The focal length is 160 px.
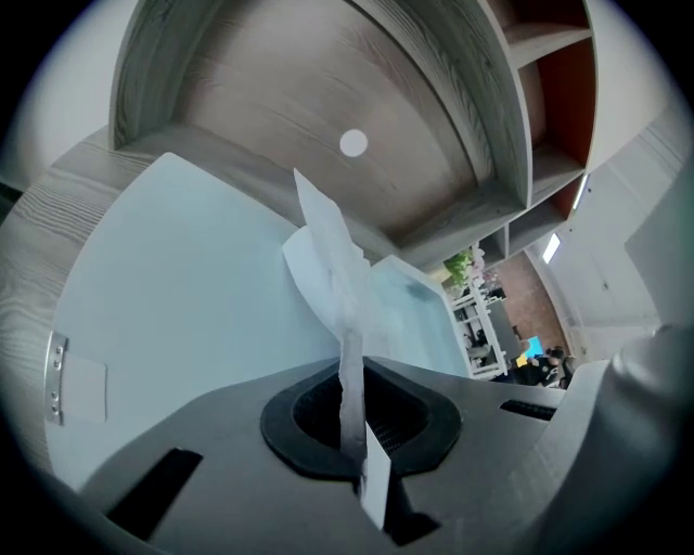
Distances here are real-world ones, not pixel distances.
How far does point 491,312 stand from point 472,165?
2.476m

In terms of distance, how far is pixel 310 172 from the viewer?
270 mm

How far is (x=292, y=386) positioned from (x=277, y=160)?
0.322 metres

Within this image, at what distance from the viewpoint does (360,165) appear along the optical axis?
27.6 cm

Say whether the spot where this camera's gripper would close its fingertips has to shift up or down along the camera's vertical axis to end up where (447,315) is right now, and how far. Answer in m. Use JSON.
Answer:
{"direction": "down", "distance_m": 0.035}

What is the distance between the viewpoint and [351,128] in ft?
0.705

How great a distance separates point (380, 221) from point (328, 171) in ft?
0.616

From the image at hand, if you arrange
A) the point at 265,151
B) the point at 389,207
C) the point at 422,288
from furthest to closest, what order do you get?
1. the point at 389,207
2. the point at 422,288
3. the point at 265,151

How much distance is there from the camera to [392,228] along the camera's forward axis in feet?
1.436

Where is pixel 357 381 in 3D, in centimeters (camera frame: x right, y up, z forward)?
(0.3, -6.4, 9.2)

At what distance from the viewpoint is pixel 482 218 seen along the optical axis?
0.321 m

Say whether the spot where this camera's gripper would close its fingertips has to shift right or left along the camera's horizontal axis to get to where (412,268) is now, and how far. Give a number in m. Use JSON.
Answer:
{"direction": "right", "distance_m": 0.107}

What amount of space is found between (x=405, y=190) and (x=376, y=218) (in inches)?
3.85

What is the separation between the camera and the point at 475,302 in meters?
2.111

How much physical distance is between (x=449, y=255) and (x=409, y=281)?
0.167 m

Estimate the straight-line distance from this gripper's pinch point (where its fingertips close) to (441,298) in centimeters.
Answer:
31.9

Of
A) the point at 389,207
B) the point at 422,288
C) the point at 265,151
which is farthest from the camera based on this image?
the point at 389,207

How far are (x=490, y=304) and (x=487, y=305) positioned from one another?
50mm

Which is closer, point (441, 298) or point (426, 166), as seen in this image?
point (426, 166)

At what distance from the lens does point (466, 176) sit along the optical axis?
0.307 metres

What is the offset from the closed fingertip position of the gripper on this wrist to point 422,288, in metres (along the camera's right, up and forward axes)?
(0.140, 0.030, 0.217)

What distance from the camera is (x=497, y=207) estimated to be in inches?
11.59

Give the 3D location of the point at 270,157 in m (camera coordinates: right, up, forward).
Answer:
(-0.139, 0.206, 0.227)

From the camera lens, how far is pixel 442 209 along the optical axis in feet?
1.302

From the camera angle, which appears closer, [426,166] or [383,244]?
[426,166]

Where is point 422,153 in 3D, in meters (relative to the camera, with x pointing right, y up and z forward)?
(0.139, 0.246, 0.263)

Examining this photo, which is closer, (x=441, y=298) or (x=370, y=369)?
(x=370, y=369)
